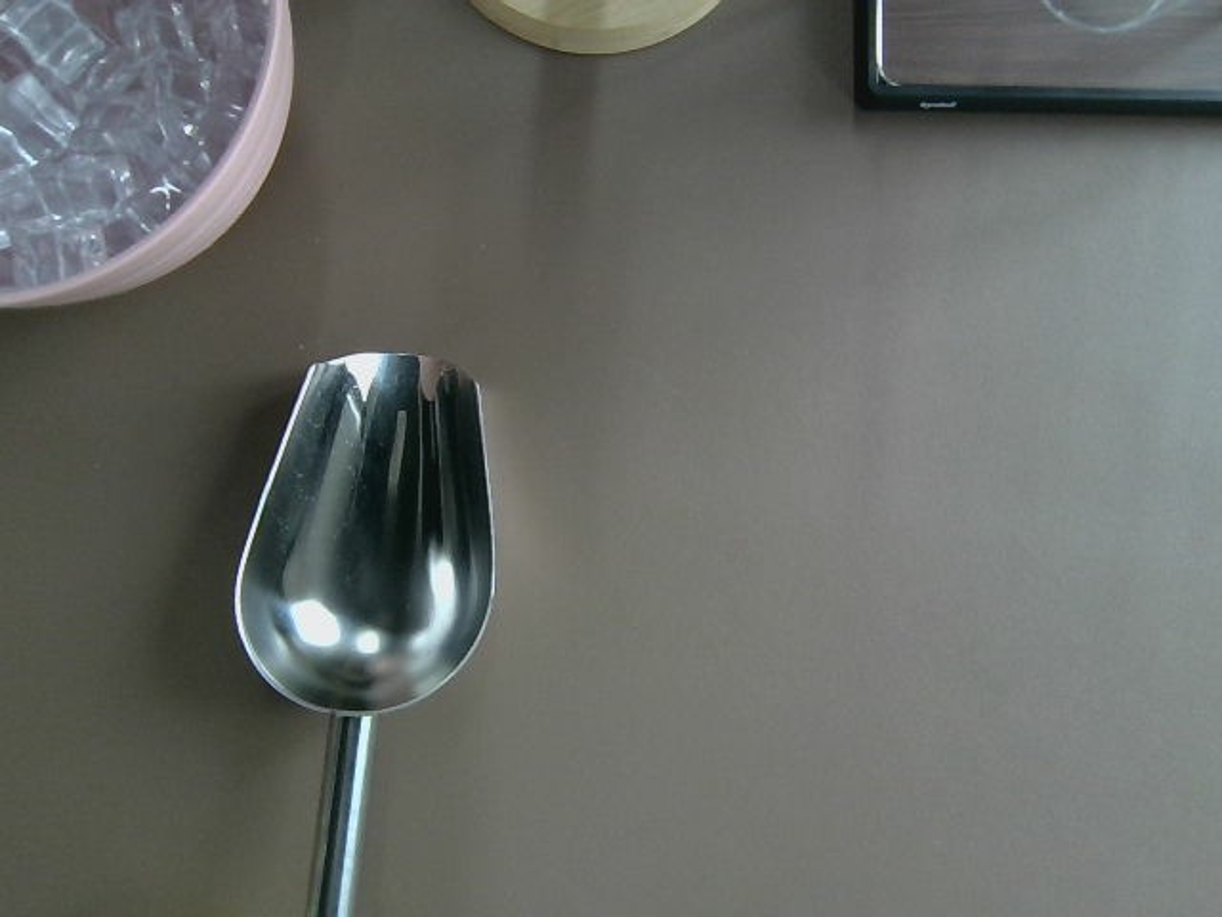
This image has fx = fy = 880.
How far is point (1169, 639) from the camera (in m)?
0.396
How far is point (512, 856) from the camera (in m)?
0.379
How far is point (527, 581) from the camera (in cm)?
38.4
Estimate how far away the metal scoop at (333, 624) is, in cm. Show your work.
Actual size ≈ 9.1 cm
Edges: (234, 594), (460, 664)
Apparent size = √((460 - 234)² + (664 - 594)²) = 237 px
Depth = focal length · actual size / apparent size = 880 · 9.1 / 237 = 33.8 cm
